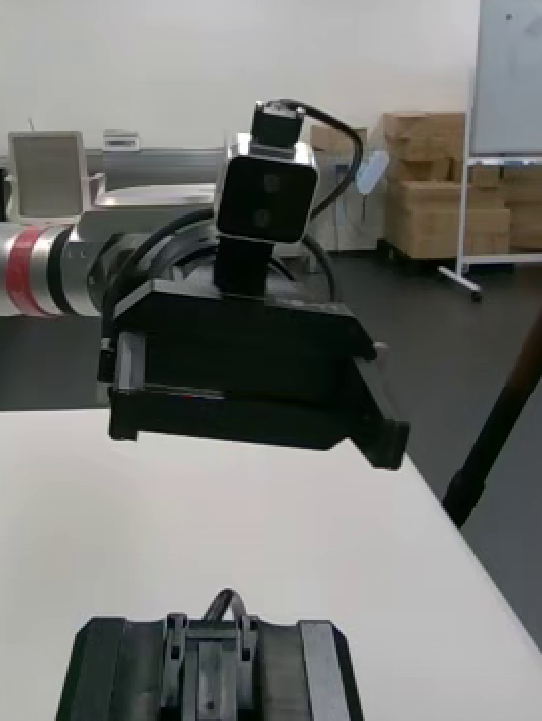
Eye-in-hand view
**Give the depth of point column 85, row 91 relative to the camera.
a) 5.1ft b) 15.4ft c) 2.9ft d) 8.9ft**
b

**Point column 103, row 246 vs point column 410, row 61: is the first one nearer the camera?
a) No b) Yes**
b

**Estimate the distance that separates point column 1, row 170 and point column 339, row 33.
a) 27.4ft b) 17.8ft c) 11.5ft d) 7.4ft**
d

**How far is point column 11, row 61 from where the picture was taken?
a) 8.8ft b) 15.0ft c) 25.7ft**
b

